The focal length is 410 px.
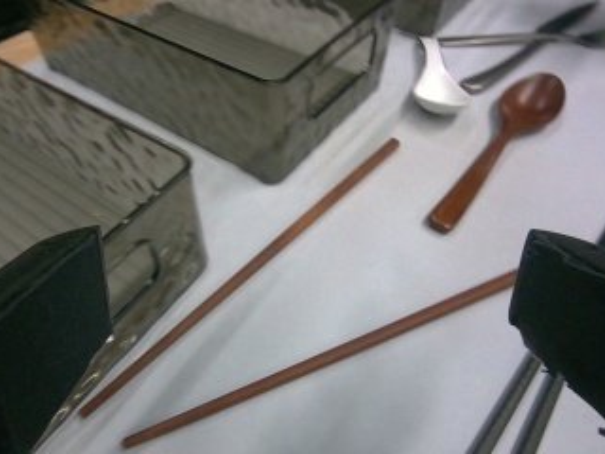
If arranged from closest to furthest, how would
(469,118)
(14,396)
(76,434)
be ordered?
(14,396) < (76,434) < (469,118)

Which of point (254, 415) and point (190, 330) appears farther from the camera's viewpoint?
point (190, 330)

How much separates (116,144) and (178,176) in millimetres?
61

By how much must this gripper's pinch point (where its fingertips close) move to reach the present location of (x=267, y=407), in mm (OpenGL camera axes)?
(-17, -74, -72)

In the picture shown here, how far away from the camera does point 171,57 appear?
24.0 centimetres

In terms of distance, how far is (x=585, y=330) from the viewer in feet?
0.24

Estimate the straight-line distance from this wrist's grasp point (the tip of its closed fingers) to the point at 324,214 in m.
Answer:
0.15

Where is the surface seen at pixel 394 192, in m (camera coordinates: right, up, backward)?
(0.059, 0.023, -0.273)

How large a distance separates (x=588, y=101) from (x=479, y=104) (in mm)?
90

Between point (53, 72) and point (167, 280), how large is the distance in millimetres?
263

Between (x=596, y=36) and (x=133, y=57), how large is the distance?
0.41 metres

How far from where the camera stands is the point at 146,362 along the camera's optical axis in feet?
0.63

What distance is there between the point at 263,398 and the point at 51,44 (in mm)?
318

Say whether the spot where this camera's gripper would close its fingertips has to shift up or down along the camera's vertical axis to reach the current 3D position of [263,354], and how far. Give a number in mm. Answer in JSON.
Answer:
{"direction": "down", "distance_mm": 55}

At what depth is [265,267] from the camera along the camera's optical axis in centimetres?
23.2

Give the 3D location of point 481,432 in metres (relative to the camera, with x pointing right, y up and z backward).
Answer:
(0.078, -0.090, -0.186)

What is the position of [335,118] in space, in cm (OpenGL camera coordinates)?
(2.3, 7.8, -29.8)

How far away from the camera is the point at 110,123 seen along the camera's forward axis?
19.1cm

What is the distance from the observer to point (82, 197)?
0.25 meters

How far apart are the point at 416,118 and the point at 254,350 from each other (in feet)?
0.72

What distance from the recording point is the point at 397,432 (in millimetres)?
184

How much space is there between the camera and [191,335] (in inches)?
8.04

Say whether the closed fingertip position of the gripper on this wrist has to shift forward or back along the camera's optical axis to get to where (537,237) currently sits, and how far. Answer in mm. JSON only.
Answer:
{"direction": "back", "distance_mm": 30}

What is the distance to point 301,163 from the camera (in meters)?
0.28

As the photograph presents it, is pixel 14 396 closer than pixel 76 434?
Yes

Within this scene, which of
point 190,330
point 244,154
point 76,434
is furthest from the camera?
point 244,154
